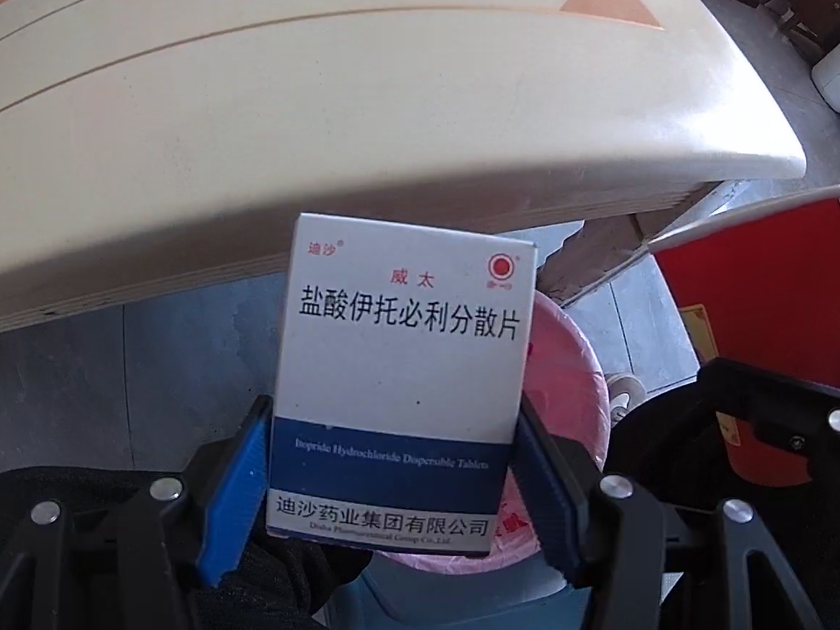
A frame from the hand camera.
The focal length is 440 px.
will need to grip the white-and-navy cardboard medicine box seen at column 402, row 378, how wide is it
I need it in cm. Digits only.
6.0
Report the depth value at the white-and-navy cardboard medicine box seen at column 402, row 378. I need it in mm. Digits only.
103
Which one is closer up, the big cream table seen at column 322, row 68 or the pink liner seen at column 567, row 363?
big cream table
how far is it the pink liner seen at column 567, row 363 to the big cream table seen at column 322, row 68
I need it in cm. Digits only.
32.9
